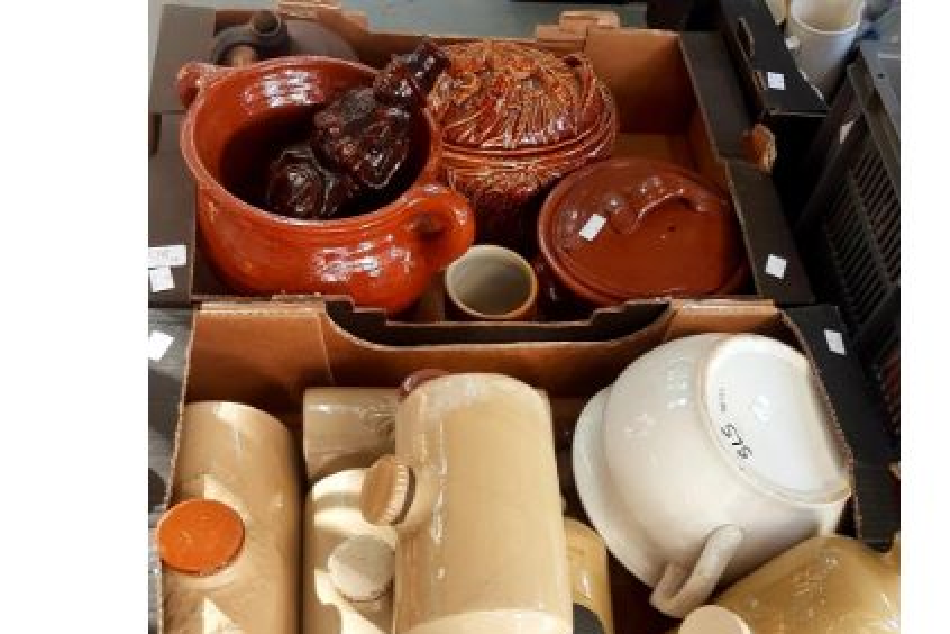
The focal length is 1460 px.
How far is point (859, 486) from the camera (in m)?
1.073
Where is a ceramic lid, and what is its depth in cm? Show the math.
Pixel: (641, 232)
Endpoints: (540, 221), (740, 243)
Size in the image = √((740 − 540)² + (243 − 221)²) = 201 px
True size ≈ 17.1 cm
Distance = focal length × true size / size in the image = 1460 × 17.1 / 201 = 124.2 cm
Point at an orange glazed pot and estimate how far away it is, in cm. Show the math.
Pixel: (295, 243)
Endpoints: (178, 86), (430, 275)
Size in the image = √((430 − 178)² + (275 − 86)²) = 315 px
True size ≈ 23.9 cm
Distance = focal length × true size / size in the image = 1460 × 23.9 / 315 = 110.8 cm
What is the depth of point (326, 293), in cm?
111.7
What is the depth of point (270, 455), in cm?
108.3
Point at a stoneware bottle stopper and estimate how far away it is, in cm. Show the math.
Pixel: (198, 538)
Endpoints: (158, 547), (243, 524)
Size in the image = √((243 − 158)² + (547 − 524)²) = 88 px
True size ≈ 5.8 cm
Distance = focal length × true size / size in the image = 1460 × 5.8 / 88 = 96.2 cm
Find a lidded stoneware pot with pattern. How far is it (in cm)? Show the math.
Pixel: (517, 129)
Endpoints: (486, 241), (540, 50)
Size in the image = √((540 − 486)² + (241 − 50)²) = 198 px
True size ≈ 17.2 cm
Distance = focal length × true size / size in the image = 1460 × 17.2 / 198 = 126.8 cm
